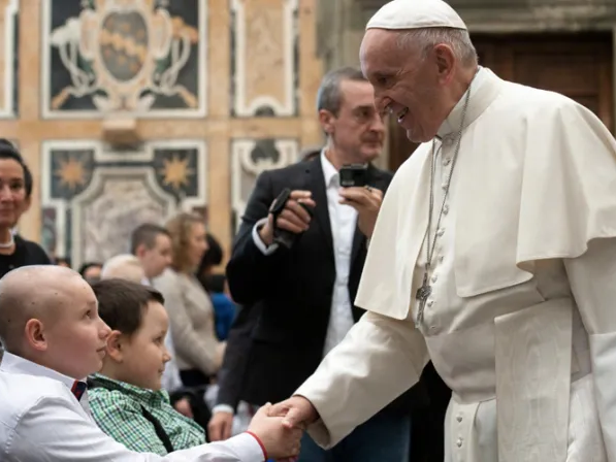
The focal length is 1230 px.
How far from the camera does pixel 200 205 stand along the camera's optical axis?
29.8ft

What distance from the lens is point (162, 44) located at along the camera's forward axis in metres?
9.21

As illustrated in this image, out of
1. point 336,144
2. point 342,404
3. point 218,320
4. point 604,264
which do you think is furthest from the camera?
point 218,320

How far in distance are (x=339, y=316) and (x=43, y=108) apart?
595cm

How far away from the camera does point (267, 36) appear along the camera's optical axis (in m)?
9.16

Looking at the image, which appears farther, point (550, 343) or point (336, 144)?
point (336, 144)

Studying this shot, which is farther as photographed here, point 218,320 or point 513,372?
point 218,320

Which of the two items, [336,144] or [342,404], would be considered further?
[336,144]

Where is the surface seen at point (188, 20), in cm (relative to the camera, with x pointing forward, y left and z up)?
(923, 90, 158)

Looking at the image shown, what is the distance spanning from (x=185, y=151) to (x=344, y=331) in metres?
5.59

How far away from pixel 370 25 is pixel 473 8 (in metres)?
3.82

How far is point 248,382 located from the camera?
384 cm

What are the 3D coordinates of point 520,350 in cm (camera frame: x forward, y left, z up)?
(264, -46, -26)

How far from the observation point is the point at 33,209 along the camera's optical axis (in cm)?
908

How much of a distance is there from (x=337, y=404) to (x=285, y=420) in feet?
0.49

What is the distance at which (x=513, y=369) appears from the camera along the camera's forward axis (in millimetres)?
2646

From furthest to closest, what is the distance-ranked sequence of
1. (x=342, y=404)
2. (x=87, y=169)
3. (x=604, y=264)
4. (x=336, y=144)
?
(x=87, y=169) > (x=336, y=144) > (x=342, y=404) > (x=604, y=264)

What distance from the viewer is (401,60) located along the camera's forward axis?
284 cm

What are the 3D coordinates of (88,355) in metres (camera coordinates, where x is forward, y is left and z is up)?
(2.75, 0.49, -0.28)

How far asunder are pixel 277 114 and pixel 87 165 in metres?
1.47

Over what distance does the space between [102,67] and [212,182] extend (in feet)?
3.92

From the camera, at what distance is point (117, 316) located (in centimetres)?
336

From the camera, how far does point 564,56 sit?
6756mm
